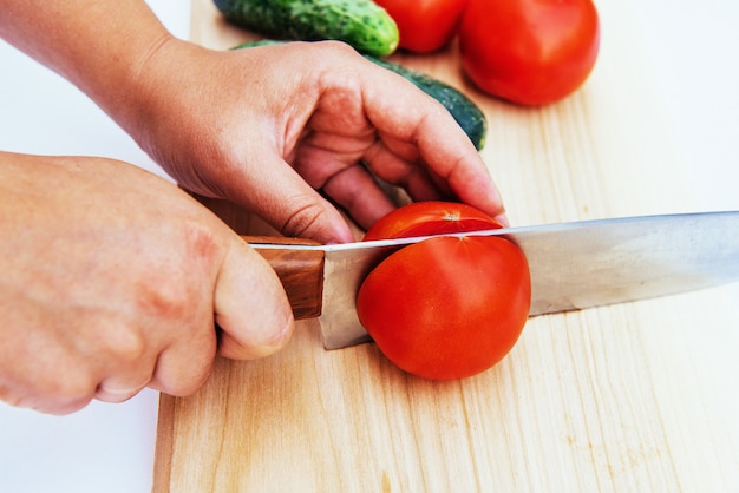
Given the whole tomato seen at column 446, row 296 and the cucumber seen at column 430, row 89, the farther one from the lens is the cucumber.
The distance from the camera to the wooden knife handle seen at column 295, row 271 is 437 millimeters.
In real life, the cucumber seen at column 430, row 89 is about 131 millimeters long.
